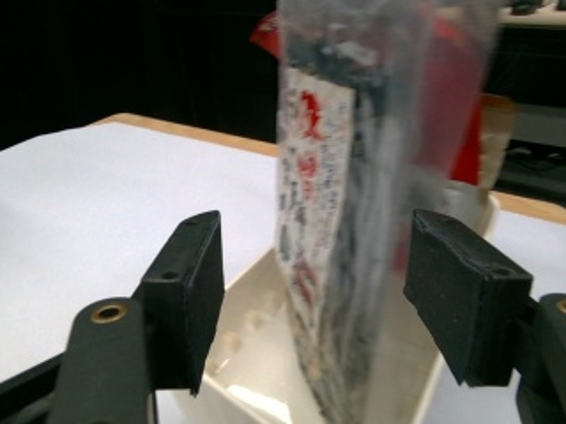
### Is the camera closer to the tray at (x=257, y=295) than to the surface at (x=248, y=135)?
yes

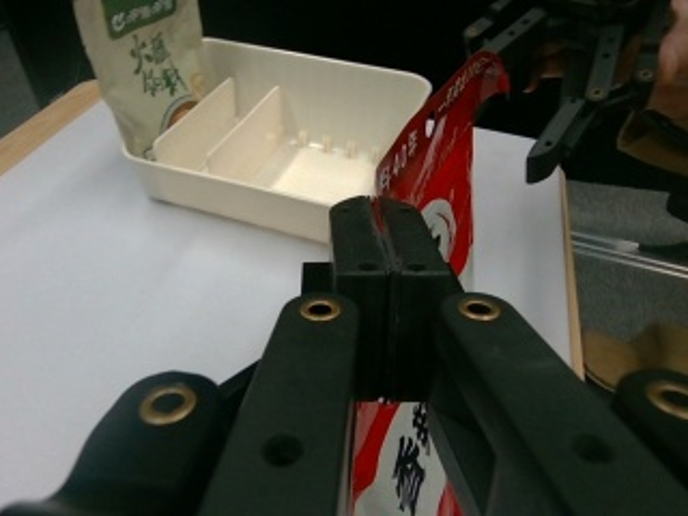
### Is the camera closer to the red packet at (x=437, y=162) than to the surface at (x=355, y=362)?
no

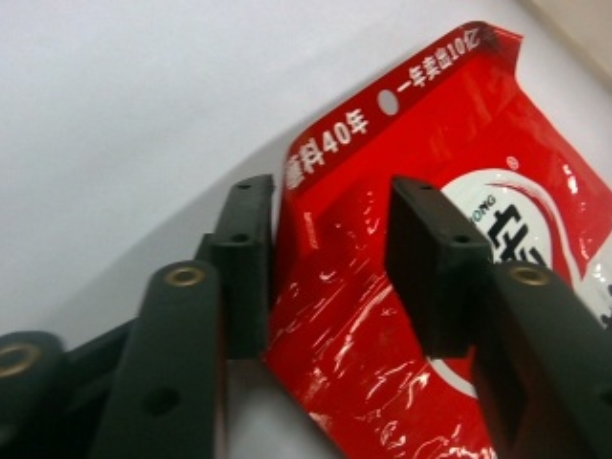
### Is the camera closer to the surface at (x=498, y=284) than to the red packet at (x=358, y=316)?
yes

